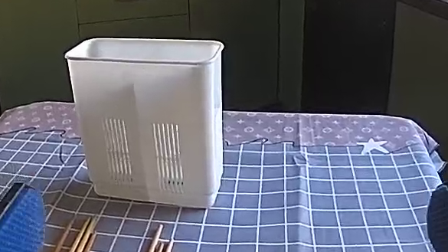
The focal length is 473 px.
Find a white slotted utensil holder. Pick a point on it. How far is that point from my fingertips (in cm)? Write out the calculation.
Where the fingertips would meet: at (234, 190), depth ≈ 12.9 cm
White slotted utensil holder: at (148, 122), depth ≈ 43.2 cm
Ahead = object depth - fingertip depth = 43.2 - 12.9 = 30.3 cm
Right of the fingertips ≈ -7.6 cm
Down from the fingertips ≈ 2.1 cm
Total distance = √(ahead² + right² + down²) = √(30.3² + (-7.6)² + 2.1²) = 31.3 cm
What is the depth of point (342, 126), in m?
0.62
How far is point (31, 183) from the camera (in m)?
0.50
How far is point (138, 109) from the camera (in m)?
0.43
